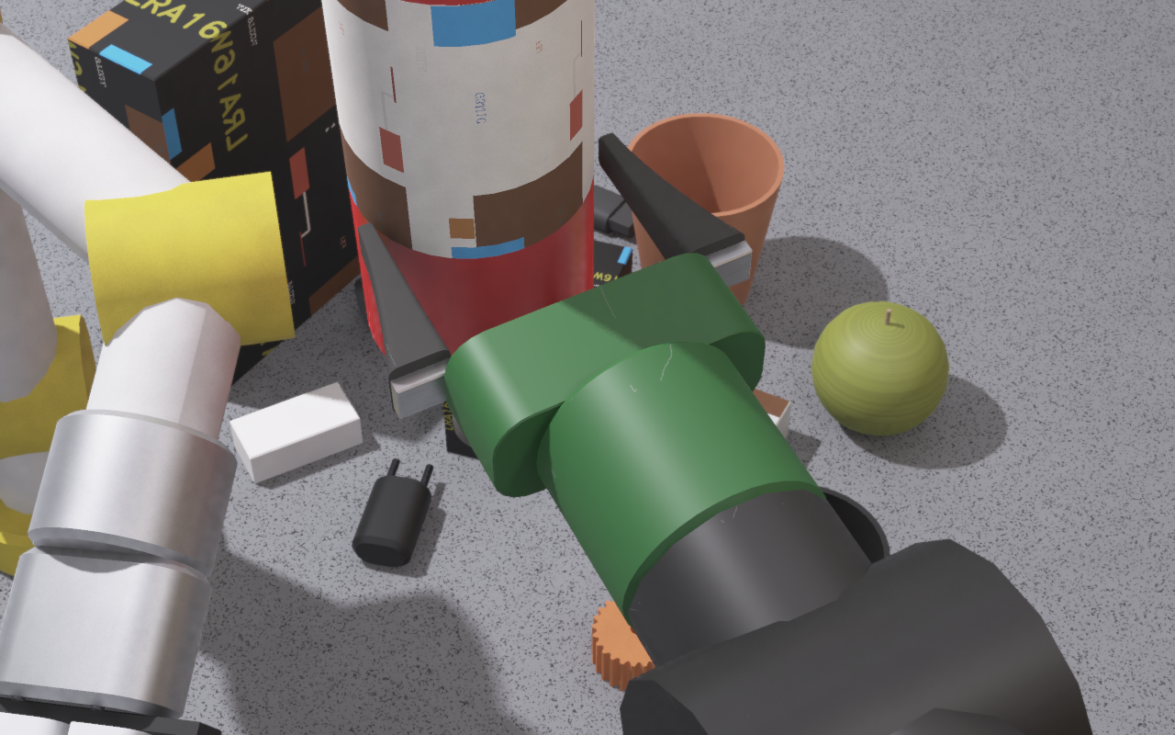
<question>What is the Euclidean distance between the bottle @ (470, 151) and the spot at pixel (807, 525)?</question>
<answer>6.5 in</answer>
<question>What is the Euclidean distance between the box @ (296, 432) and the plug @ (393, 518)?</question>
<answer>3.3 in</answer>
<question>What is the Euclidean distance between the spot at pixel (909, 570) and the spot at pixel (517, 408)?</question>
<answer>5.2 in</answer>
